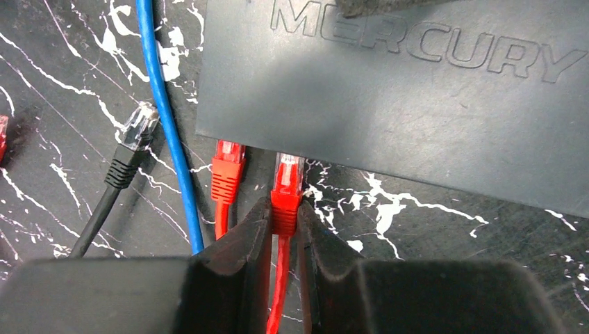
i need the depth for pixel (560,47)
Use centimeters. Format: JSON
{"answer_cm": 9.8}

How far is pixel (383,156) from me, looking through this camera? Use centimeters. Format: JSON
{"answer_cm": 11.4}

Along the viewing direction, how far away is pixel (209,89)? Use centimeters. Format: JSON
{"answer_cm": 11.6}

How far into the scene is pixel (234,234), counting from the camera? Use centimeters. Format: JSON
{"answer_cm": 9.8}

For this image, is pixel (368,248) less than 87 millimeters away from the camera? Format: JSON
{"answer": false}

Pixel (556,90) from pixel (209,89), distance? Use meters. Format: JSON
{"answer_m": 0.123}

